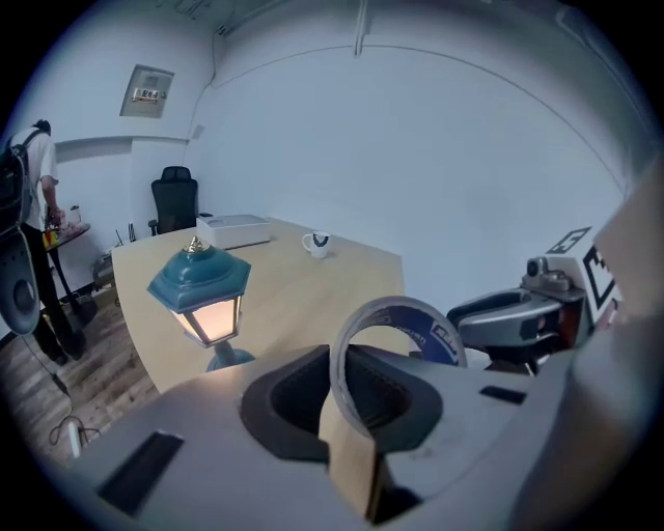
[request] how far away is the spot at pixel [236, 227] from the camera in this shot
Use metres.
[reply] about 0.501 m
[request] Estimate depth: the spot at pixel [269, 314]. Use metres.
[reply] about 0.297 m
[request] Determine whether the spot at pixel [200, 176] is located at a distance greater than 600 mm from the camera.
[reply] yes
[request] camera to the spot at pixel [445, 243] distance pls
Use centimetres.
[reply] about 78.7 cm
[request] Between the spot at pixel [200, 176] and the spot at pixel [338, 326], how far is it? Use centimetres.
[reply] about 212.4 cm
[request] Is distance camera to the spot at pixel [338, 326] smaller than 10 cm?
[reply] no
